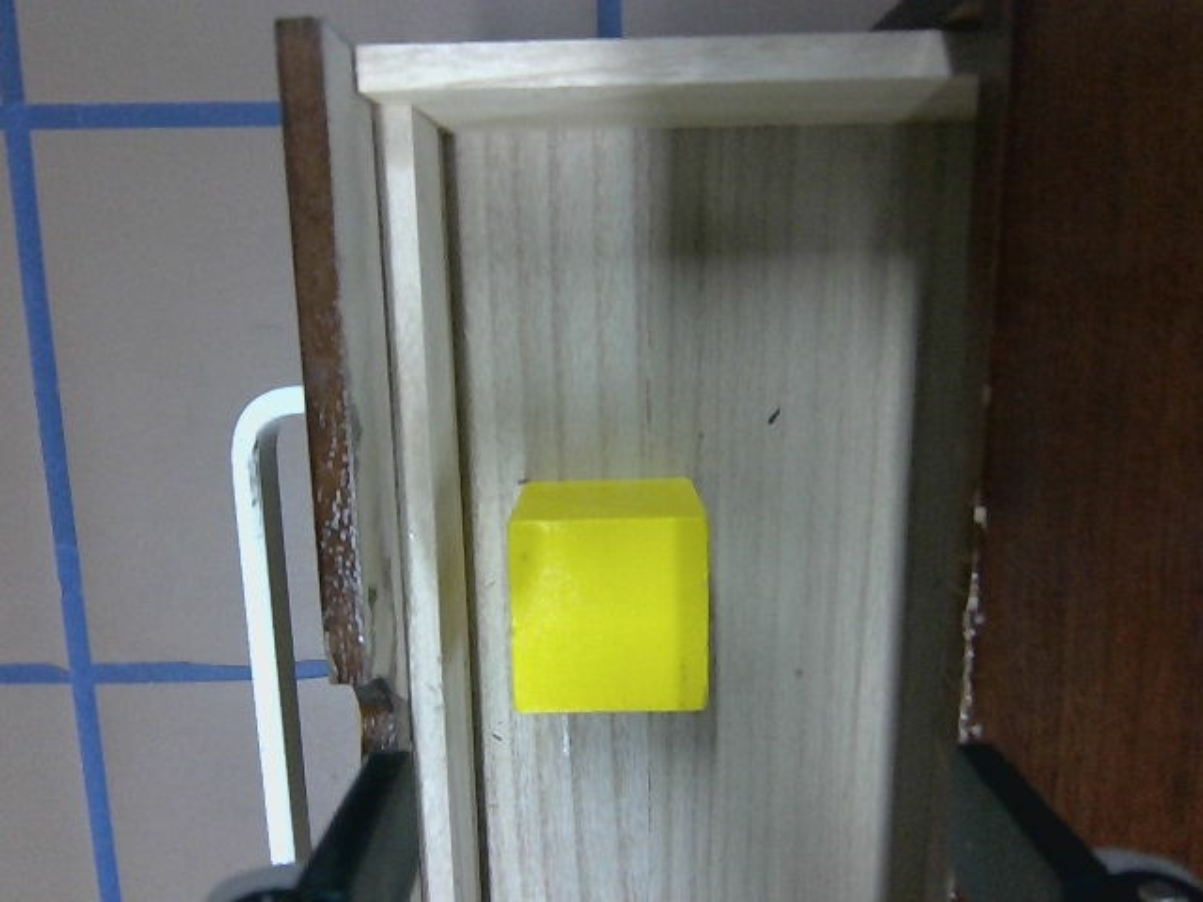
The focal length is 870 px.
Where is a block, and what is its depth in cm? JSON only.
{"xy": [608, 555], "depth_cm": 21.4}
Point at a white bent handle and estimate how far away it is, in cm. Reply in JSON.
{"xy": [252, 450], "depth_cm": 22.5}
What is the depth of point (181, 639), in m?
0.39
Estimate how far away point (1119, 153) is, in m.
0.16
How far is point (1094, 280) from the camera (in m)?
0.16
